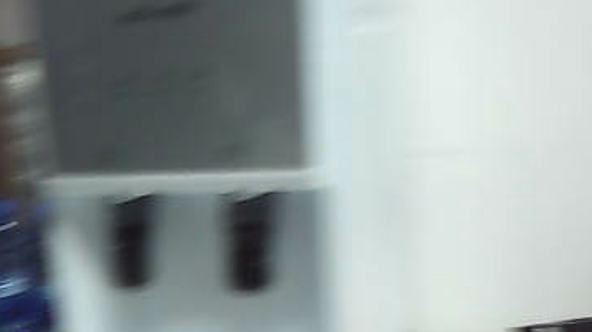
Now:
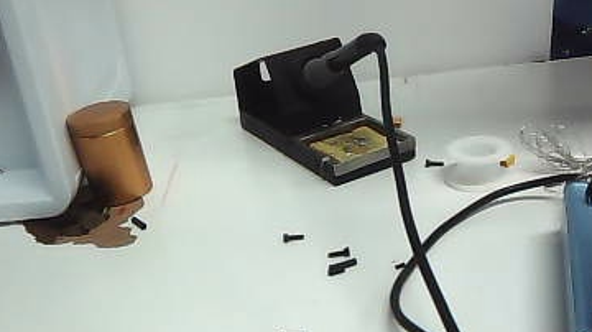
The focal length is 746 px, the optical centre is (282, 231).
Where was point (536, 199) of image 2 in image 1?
out of view
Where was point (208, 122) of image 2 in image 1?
out of view
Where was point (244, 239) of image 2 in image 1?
out of view
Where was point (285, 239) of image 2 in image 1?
out of view
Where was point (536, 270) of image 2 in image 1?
out of view
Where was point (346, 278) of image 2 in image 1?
out of view
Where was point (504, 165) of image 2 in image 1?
out of view
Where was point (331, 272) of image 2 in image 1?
out of view
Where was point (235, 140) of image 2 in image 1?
out of view
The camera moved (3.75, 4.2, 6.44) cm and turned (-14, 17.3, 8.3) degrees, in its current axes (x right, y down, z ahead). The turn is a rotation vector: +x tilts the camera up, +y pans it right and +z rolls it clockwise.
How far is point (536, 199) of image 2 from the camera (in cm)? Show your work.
In image 1: out of view, so can't triangulate
Depth ≈ 50.8 cm
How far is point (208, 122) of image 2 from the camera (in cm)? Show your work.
In image 1: out of view, so can't triangulate
Depth ≈ 70.4 cm
